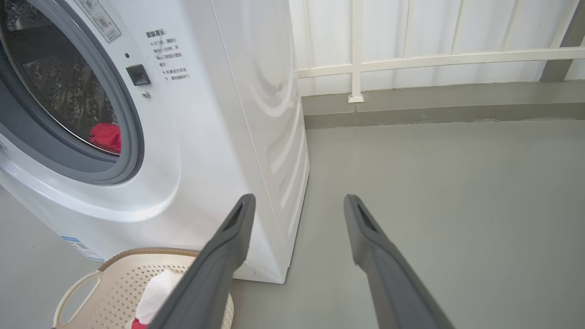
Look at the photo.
the point at x=303, y=253 depth (from camera) (centimetres) ... 59.7
the white railing seen at x=433, y=59 to the point at x=142, y=256 dist (centimetres) ... 134.8
the white railing seen at x=433, y=59 z-depth (centimetres) ... 102.2
distant one of the point at x=539, y=304, the point at x=510, y=252 ... point at x=510, y=252
depth of the point at x=142, y=256 (centimetres) ... 49.5
distance the point at x=406, y=91 to the point at x=367, y=80 (centimetres) ... 21.5
the point at x=261, y=48 or the point at x=367, y=80 in front ... point at x=261, y=48
depth to the point at x=406, y=91 (centimetres) ... 119.5
